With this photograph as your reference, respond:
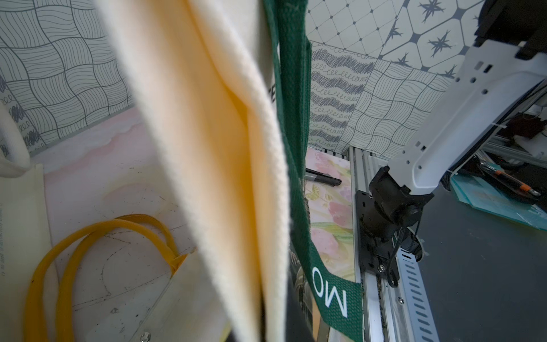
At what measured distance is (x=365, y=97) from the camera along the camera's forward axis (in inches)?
22.28

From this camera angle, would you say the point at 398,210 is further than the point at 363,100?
No

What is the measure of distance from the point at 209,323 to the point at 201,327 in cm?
1.1

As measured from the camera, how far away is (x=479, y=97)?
0.714ft

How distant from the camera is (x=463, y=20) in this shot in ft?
1.375

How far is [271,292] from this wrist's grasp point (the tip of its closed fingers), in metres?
0.038

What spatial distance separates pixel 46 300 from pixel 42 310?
0.042 ft

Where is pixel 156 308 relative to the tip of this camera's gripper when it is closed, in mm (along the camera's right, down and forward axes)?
(-153, 129, 164)

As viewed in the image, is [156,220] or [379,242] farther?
[379,242]

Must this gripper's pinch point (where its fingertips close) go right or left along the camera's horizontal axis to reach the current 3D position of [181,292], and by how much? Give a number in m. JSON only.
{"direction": "left", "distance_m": 0.128}

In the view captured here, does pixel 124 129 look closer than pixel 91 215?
No

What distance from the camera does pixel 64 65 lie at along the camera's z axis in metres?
0.446

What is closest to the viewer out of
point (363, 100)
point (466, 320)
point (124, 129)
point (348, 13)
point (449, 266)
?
point (466, 320)

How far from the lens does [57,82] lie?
444mm

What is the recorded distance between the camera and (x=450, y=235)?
45.3cm

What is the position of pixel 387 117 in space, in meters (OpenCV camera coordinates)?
(0.359, -0.138, 0.582)

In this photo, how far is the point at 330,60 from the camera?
53.9 centimetres

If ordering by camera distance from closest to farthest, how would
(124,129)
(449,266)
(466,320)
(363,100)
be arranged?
(466,320), (449,266), (124,129), (363,100)

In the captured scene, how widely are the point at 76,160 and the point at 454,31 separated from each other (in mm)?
889

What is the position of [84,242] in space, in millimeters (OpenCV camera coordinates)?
(-289, 111, 298)

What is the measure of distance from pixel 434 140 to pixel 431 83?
1.173ft

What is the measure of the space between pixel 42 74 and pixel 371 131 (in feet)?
2.796

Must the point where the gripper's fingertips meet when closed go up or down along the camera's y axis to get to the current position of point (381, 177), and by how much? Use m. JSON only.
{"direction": "up", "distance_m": 0.031}

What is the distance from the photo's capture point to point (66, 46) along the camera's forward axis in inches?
17.32

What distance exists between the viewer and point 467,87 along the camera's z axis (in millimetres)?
226

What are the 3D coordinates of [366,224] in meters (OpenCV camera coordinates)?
(0.203, 0.113, 0.401)

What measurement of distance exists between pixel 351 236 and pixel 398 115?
1.261ft
